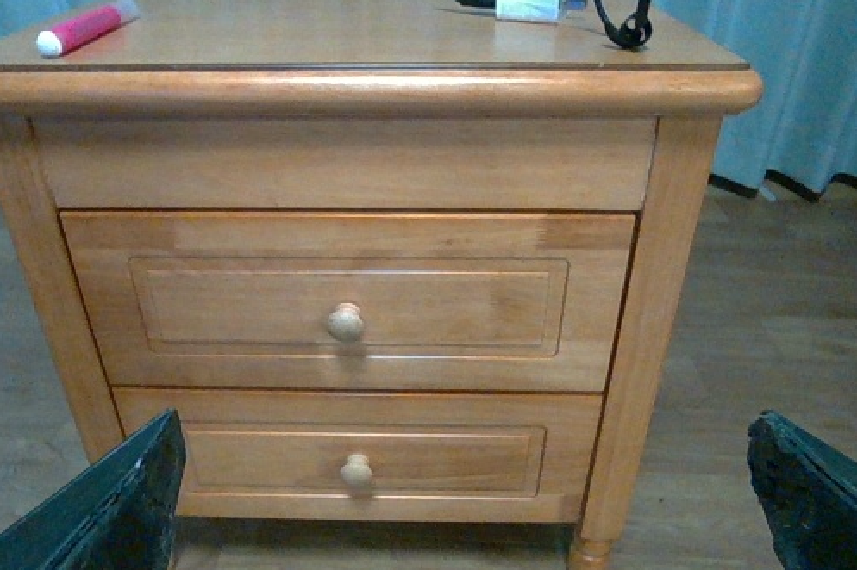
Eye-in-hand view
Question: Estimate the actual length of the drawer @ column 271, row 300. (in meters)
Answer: 0.368 meters

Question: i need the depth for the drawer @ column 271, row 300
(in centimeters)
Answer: 47.1 centimeters

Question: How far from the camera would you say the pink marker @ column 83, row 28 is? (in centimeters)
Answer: 44.2 centimeters

